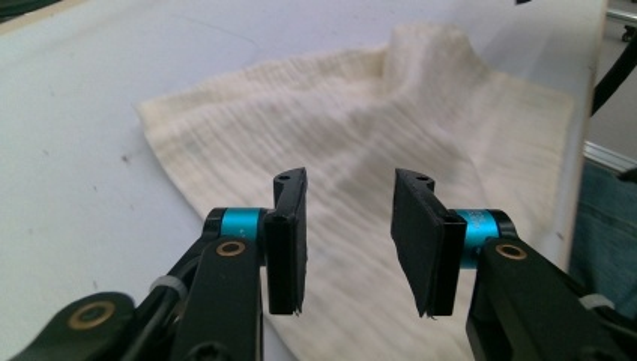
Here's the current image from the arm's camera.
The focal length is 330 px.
distance camera pixel (x=440, y=277)
In centimetres, please.

~7.6 centimeters

Figure out whether pixel (x=293, y=112) or pixel (x=317, y=175) is nearer the camera.

Pixel (x=317, y=175)

Depth to pixel (x=295, y=32), please. In centimetres, please.

~33.2 centimeters

Find the distance between pixel (x=385, y=179) and the camera. In centimetres, please.

~21.3 centimeters

quick check: pixel (x=262, y=163) or pixel (x=340, y=91) closer to cam?

Pixel (x=262, y=163)

